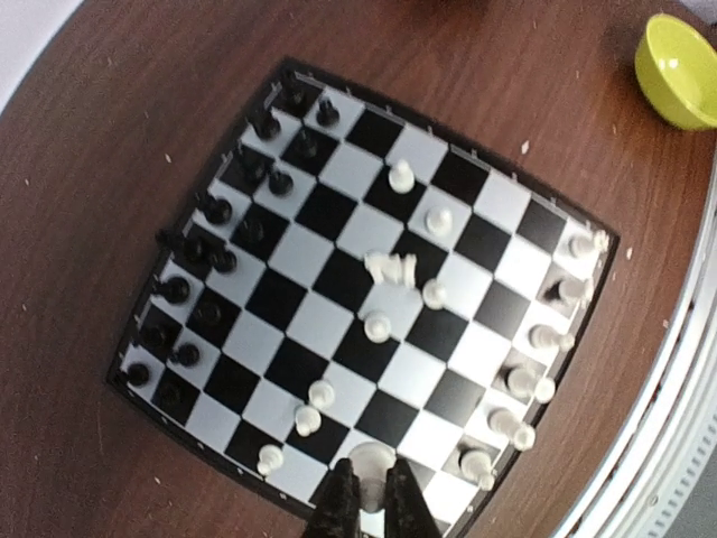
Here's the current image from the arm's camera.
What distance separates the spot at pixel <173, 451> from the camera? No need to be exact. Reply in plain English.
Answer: Along the camera's viewing axis, the spot at pixel <173, 451> is 9 in out.
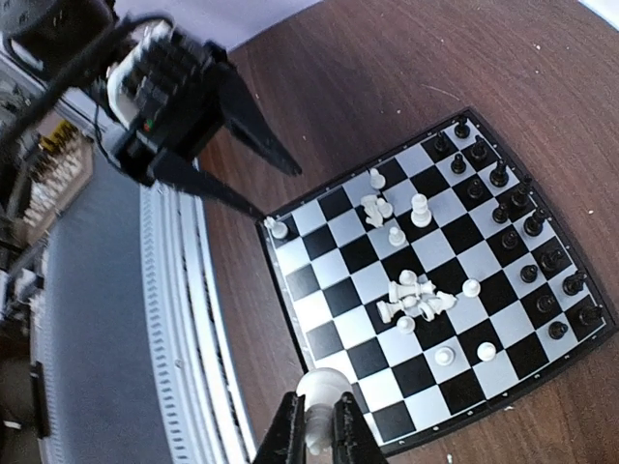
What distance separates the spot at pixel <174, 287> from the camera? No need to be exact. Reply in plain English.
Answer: Along the camera's viewing axis, the spot at pixel <174, 287> is 16 in out.
